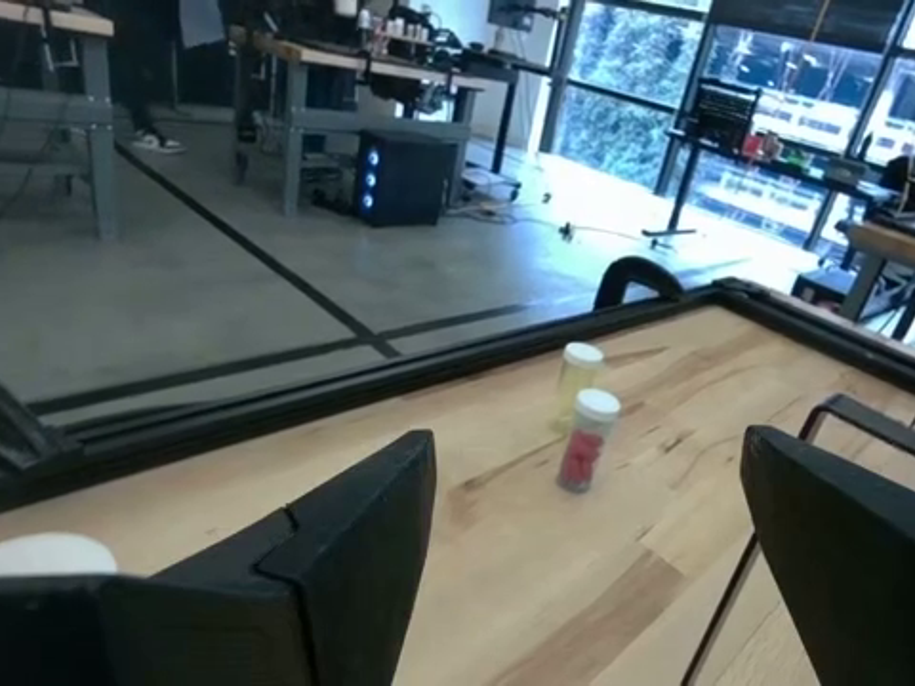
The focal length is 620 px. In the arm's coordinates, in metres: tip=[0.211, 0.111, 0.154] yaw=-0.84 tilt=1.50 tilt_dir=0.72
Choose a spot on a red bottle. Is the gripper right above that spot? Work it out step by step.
Red bottle: pixel (584, 444)
Spot straight below the gripper: below the image
Error right in the image ≈ 0.055 m
Error up in the image ≈ 0.227 m
Image right, in the arm's axes = (cos(yaw), sin(yaw)) = (cos(-0.84), sin(-0.84)) = (0.667, -0.745)
Image up, in the arm's axes = (-sin(yaw), cos(yaw)) = (0.745, 0.667)
Move = error right × image right + error up × image up = 0.055 × (0.667, -0.745) + 0.227 × (0.745, 0.667) = (0.206, 0.110) m
New position = tip + move = (0.211, 0.111) + (0.206, 0.110) = (0.417, 0.221) m
Distance to move = √(0.206² + 0.110²) = 0.234 m
Lined up (within 0.02 m)? 0.234 ≥ 0.02, so no
